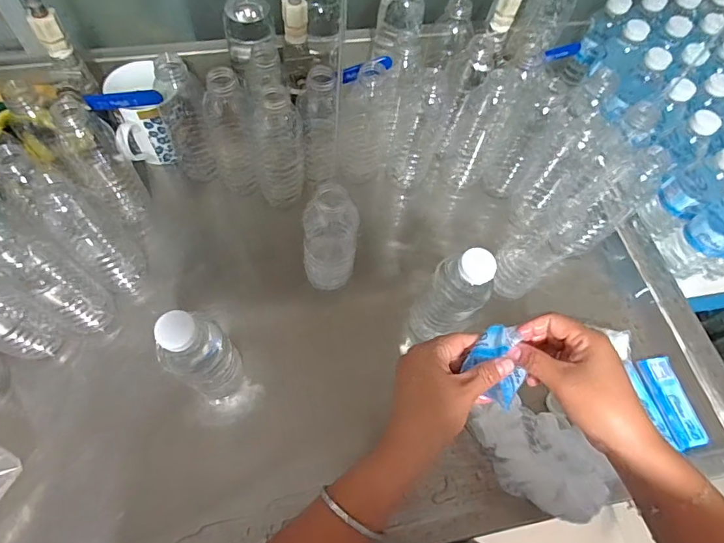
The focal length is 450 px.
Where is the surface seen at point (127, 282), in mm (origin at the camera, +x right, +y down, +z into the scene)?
(-284, 13, 536)

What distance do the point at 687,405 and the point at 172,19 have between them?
0.84m

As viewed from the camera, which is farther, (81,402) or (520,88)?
(520,88)

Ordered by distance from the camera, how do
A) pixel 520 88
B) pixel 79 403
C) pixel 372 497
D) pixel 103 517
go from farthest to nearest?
pixel 520 88, pixel 79 403, pixel 103 517, pixel 372 497

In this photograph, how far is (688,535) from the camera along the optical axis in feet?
1.07

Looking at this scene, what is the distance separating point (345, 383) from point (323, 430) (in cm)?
5.8

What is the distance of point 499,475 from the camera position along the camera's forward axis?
18.08 inches

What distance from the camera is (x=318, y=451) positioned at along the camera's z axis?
1.603 ft

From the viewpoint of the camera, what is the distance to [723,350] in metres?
1.40

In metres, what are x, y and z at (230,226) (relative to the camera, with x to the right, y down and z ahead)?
(-0.201, -0.069, 0.683)

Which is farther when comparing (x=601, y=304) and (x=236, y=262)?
(x=236, y=262)

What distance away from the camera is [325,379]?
52.5 centimetres

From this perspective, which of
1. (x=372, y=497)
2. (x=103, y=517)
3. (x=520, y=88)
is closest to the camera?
(x=372, y=497)

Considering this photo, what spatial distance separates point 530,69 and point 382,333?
359 millimetres

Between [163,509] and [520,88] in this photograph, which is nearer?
[163,509]

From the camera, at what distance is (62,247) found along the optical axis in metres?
0.46

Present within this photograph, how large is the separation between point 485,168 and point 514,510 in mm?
423

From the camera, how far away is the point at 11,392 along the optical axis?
483mm

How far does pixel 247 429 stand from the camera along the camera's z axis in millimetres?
486

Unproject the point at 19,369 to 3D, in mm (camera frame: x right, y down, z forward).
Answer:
(-382, 109, 490)

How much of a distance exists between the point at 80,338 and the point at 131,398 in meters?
0.09

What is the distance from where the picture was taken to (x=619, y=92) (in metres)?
0.67

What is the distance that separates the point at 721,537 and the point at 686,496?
0.095 feet
